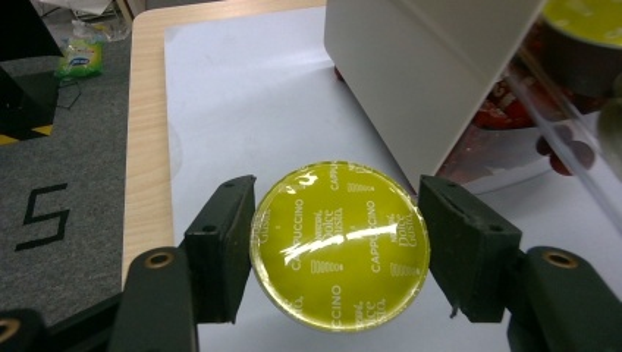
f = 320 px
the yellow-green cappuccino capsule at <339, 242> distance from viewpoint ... 8.0 centimeters
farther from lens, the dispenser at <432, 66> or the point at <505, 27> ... the dispenser at <432, 66>
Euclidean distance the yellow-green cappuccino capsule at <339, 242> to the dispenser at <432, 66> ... 10.4 centimeters
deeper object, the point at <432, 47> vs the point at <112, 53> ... the point at <112, 53>
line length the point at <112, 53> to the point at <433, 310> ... 153.3 centimeters
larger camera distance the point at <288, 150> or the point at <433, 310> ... the point at <288, 150>
